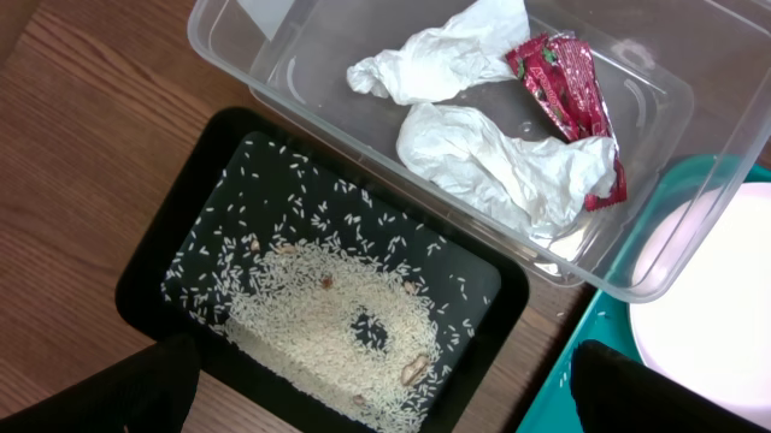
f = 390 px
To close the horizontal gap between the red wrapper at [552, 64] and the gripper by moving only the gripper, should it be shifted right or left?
right

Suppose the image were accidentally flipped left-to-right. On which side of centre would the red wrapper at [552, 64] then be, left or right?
left

